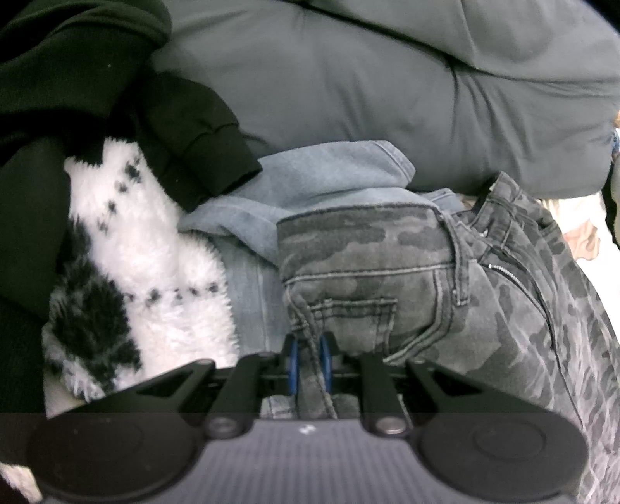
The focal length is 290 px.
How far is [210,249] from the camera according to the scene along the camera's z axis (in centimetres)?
18.6

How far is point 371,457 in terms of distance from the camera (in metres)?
0.047

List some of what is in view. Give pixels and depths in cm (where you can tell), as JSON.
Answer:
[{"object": "black garment", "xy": [78, 97]}, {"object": "grey cushion", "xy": [388, 78], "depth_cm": 22.9}, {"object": "camouflage jeans", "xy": [388, 268]}]

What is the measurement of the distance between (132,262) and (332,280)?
0.100 m

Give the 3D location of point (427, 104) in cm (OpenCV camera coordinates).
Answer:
(11.8, -16.5, 24.3)

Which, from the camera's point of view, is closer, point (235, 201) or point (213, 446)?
point (213, 446)

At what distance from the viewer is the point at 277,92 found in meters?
0.219

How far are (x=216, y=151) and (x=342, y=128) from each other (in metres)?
0.131

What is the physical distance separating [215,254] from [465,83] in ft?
0.984

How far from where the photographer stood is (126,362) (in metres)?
0.095

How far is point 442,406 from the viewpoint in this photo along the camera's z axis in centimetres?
6.2

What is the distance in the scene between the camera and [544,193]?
283mm

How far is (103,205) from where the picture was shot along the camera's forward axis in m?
0.106

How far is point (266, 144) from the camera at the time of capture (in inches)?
9.43

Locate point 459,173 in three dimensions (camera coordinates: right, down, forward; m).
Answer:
(0.169, -0.105, 0.286)

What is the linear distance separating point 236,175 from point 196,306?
9.6cm

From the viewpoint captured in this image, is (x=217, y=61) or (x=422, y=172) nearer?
(x=217, y=61)
